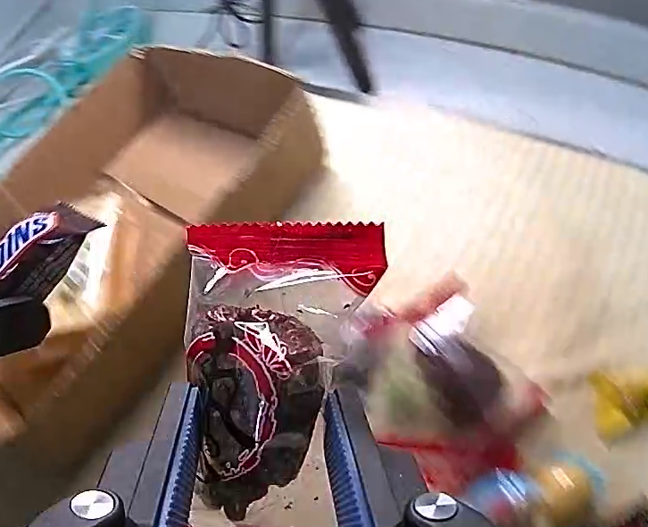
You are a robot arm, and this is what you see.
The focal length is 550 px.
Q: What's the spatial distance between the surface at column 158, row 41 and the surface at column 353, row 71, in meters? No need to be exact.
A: 0.27 m
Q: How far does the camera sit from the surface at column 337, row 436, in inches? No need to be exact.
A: 4 in
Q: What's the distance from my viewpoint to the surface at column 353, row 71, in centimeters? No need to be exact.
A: 42 cm
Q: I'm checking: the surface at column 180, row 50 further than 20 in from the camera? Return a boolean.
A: false
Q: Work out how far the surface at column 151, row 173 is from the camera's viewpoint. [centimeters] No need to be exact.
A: 38 cm
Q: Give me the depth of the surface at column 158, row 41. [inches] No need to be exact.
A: 22 in
